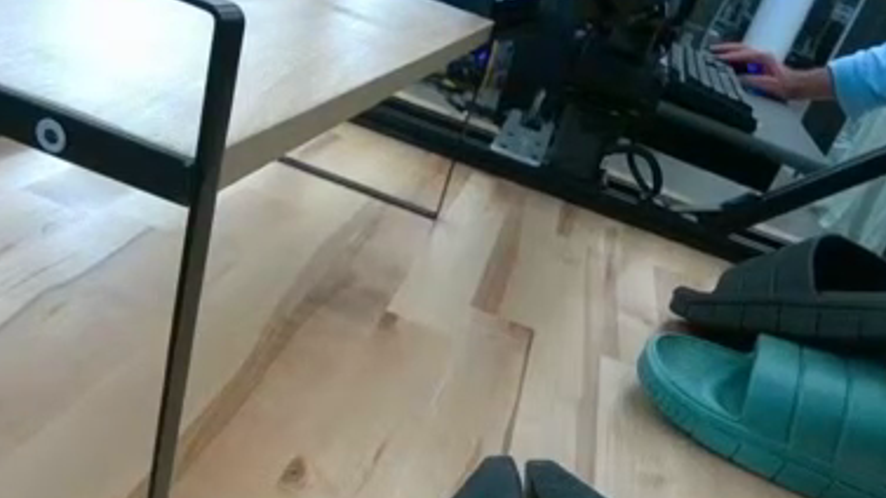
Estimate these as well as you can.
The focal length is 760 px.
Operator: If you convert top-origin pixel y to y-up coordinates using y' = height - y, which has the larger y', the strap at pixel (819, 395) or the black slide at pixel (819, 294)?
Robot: the black slide
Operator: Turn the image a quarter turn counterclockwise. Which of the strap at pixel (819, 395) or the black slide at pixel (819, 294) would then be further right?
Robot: the strap
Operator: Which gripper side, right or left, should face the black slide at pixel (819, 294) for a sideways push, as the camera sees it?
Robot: right
